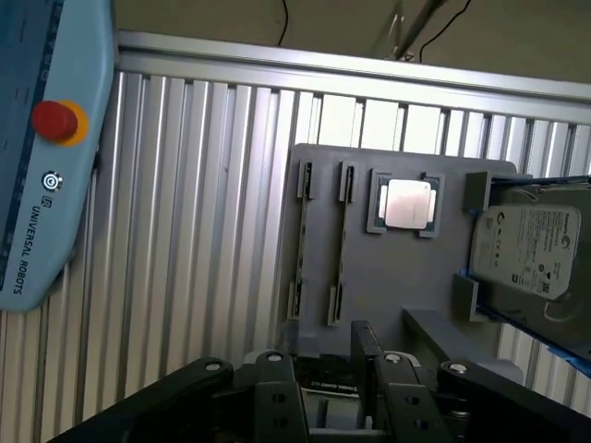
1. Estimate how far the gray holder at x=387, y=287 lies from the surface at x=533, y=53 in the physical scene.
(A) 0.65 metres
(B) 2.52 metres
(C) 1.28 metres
C
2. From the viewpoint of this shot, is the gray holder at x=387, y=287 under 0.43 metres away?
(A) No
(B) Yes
B
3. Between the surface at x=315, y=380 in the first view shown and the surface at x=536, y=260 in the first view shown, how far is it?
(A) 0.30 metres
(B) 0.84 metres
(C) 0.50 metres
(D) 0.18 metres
D
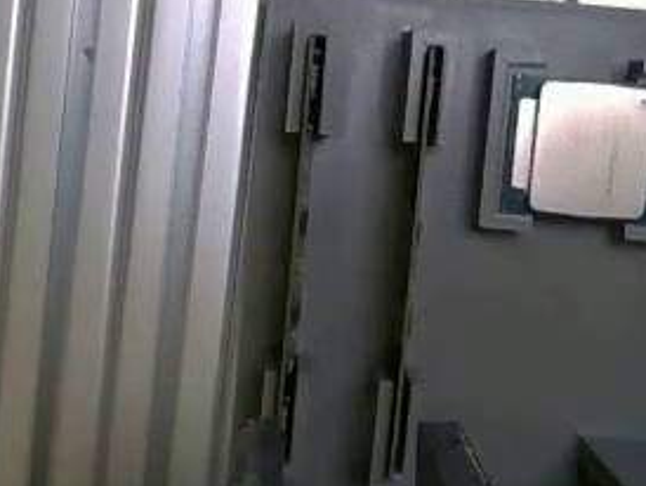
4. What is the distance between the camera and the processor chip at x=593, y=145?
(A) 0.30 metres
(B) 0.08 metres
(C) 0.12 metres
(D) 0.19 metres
A
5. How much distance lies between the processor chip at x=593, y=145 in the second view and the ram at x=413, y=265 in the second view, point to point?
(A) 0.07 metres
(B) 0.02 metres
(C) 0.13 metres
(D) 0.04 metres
A
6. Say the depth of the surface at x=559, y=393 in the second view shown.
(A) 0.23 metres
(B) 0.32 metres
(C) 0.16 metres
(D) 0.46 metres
B
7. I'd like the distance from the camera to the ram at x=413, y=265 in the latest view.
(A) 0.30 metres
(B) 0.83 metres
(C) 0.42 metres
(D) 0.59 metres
A
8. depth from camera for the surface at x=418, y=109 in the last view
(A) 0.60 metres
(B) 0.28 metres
B
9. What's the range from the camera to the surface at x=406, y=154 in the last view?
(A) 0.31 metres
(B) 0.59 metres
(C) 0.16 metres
A
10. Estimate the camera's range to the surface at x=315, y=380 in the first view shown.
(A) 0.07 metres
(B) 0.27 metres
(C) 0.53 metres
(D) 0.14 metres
B
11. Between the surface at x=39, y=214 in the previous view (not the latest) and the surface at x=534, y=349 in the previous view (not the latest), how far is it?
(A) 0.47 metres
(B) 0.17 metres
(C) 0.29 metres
A
